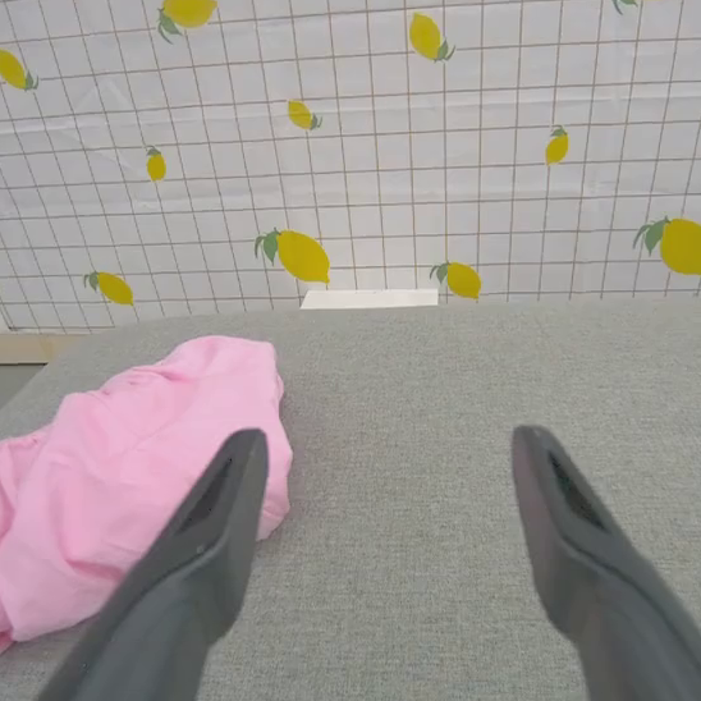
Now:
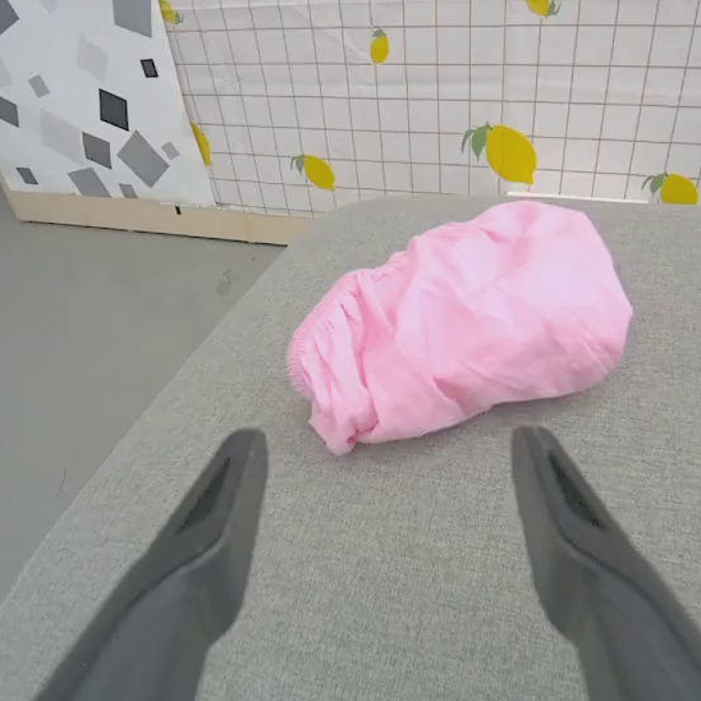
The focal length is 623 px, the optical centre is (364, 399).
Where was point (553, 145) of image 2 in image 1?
[341, 245]
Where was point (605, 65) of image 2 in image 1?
[373, 170]
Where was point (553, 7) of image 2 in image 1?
[315, 120]
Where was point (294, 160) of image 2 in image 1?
[87, 278]
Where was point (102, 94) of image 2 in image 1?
out of view
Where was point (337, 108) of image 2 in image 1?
[122, 225]
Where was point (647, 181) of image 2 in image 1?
[433, 270]
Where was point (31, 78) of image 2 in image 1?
out of view
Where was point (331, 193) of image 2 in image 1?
[131, 308]
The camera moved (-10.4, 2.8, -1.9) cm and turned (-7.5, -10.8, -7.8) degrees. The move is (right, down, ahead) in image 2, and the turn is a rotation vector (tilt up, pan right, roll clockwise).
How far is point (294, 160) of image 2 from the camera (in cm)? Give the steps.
Same point in image 1: (87, 278)
Lens distortion: small
Corrected for the turn = (87, 278) rotated by (7.5, 10.8, 7.8) degrees = (234, 173)
Disparity in x = 234 − 294 = -60 px
Pixels from centre = 234 − 364 = -130 px
Depth = (focal length × move right − pixels from centre × move ahead) / disparity = (623 × (-10.4) − (-130) × (-1.9)) / (-60) = (-6479.2 − 247) / (-60) = -6726.2 / (-60) = 112.1 cm
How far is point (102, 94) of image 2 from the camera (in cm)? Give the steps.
Same point in image 1: out of view, so can't triangulate
Depth ≈ 114.3 cm
